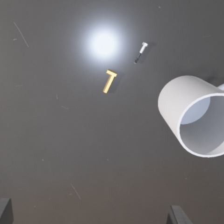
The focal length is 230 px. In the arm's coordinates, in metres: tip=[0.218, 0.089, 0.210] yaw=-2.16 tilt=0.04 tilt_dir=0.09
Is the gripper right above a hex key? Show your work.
Hex key: pixel (110, 80)
Going straight down, the gripper lands at: (98, 85)
Gap right in the image ≈ 0.018 m
Gap up in the image ≈ 0.011 m
Image right, in the arm's axes = (cos(yaw), sin(yaw)) = (cos(-2.16), sin(-2.16)) = (-0.556, -0.831)
Image up, in the arm's axes = (-sin(yaw), cos(yaw)) = (0.831, -0.556)
Move = gap right × image right + gap up × image up = 0.018 × (-0.556, -0.831) + 0.011 × (0.831, -0.556) = (-0.001, -0.021) m
New position = tip + move = (0.218, 0.089) + (-0.001, -0.021) = (0.217, 0.068) m
Distance to move = √((-0.001)² + (-0.021)²) = 0.021 m
Lined up (within 0.02 m)? 0.021 ≥ 0.02, so no
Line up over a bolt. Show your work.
Bolt: pixel (141, 51)
Going straight down, the gripper lands at: (98, 85)
Gap right in the image ≈ 0.066 m
Gap up in the image ≈ 0.058 m
Image right, in the arm's axes = (cos(yaw), sin(yaw)) = (cos(-2.16), sin(-2.16)) = (-0.556, -0.831)
Image up, in the arm's axes = (-sin(yaw), cos(yaw)) = (0.831, -0.556)
Move = gap right × image right + gap up × image up = 0.066 × (-0.556, -0.831) + 0.058 × (0.831, -0.556) = (0.012, -0.087) m
New position = tip + move = (0.218, 0.089) + (0.012, -0.087) = (0.230, 0.002) m
Distance to move = √(0.012² + (-0.087)²) = 0.088 m
Already lined up (within 0.02 m)? 0.088 ≥ 0.02, so no
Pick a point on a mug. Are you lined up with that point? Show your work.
Mug: pixel (204, 118)
Going straight down, the gripper lands at: (98, 85)
Gap right in the image ≈ 0.182 m
Gap up in the image ≈ -0.047 m
Image right, in the arm's axes = (cos(yaw), sin(yaw)) = (cos(-2.16), sin(-2.16)) = (-0.556, -0.831)
Image up, in the arm's axes = (-sin(yaw), cos(yaw)) = (0.831, -0.556)
Move = gap right × image right + gap up × image up = 0.182 × (-0.556, -0.831) + (-0.047) × (0.831, -0.556) = (-0.140, -0.125) m
New position = tip + move = (0.218, 0.089) + (-0.140, -0.125) = (0.078, -0.036) m
Distance to move = √((-0.140)² + (-0.125)²) = 0.188 m
Lined up (within 0.02 m)? 0.188 ≥ 0.02, so no
